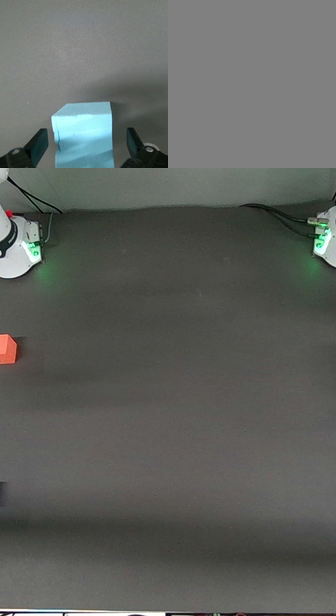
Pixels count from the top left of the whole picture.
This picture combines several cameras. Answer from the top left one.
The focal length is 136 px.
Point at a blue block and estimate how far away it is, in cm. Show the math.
Position in the image: (84, 135)
Endpoints: (54, 137), (112, 134)
Span in the image = sqrt((112 - 54)**2 + (137 - 134)**2) = 58 px
Actual span ~ 5.4 cm
Depth = focal length * actual span / span in the image = 136 * 5.4 / 58 = 12.7 cm
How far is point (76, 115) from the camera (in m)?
0.127
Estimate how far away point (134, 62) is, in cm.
17.2
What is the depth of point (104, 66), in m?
0.174
